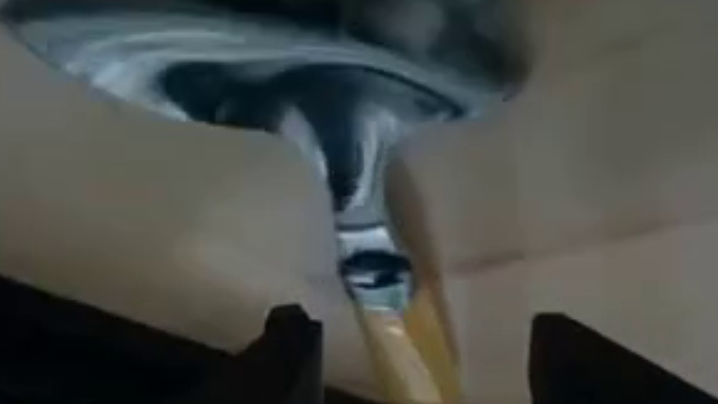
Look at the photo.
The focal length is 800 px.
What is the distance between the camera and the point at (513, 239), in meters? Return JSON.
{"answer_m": 0.137}

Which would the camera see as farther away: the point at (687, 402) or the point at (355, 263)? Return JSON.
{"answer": "point at (355, 263)"}

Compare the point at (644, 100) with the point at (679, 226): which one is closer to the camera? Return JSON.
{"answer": "point at (644, 100)"}

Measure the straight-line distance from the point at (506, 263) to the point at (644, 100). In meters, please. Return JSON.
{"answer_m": 0.053}

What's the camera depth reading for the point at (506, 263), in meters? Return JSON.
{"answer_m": 0.147}

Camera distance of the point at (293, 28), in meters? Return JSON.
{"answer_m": 0.077}

